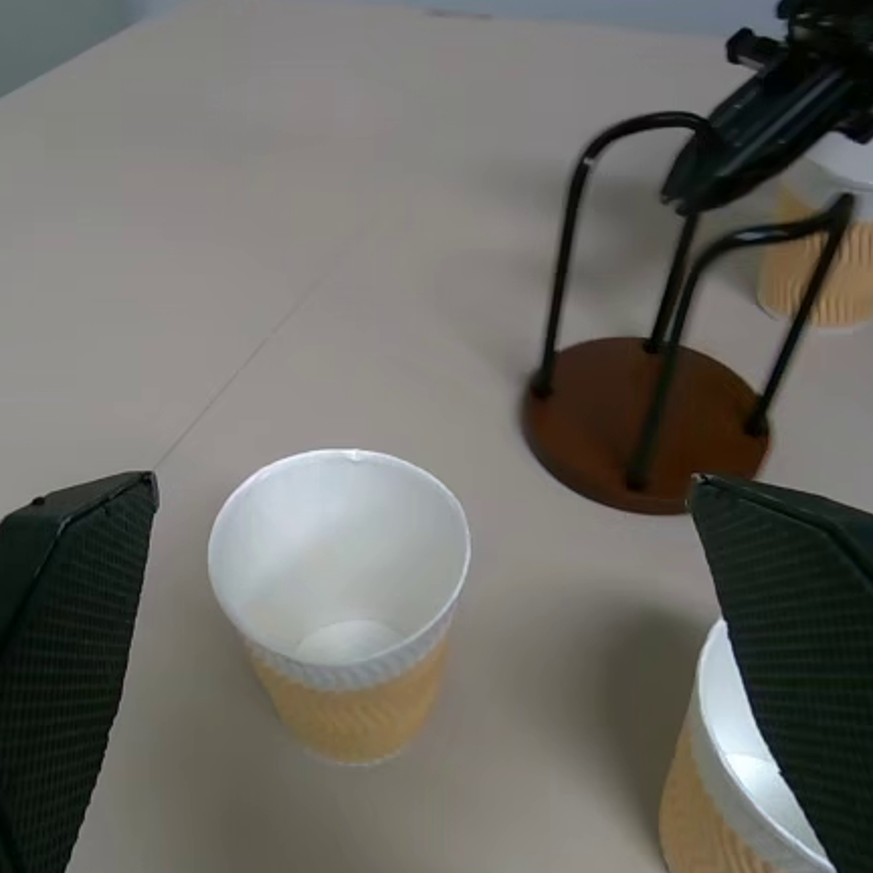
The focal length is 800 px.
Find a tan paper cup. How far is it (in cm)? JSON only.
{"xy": [338, 546], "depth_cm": 25.5}
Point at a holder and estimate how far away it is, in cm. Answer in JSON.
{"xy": [651, 433], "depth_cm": 30.6}
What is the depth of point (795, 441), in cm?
32.9
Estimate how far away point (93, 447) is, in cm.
36.6
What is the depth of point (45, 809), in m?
0.069
